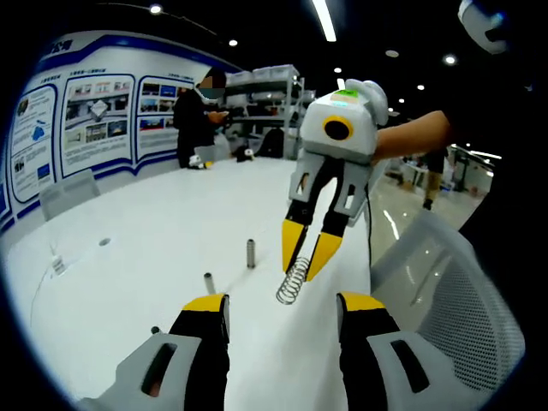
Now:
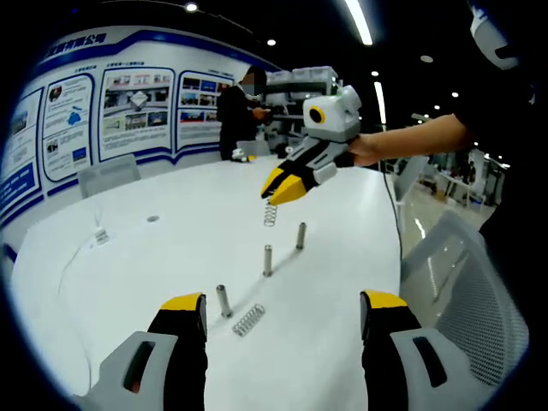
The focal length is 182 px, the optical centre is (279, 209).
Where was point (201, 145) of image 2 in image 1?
[160, 153]
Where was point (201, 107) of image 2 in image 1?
[161, 113]
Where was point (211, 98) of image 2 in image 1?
[170, 104]
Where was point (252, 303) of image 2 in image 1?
hidden
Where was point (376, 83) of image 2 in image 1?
[339, 80]
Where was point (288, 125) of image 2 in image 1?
[249, 127]
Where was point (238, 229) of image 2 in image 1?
[187, 248]
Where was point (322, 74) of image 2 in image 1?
[283, 72]
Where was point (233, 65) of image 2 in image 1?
[193, 68]
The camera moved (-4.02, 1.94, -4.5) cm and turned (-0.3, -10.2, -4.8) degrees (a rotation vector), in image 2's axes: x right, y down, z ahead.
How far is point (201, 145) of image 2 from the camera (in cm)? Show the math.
In image 1: (160, 153)
Lens distortion: too large to triangulate
Estimated depth ≈ 231.0 cm
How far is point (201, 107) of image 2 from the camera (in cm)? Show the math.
In image 1: (161, 113)
Lens distortion: too large to triangulate
Estimated depth ≈ 205.7 cm
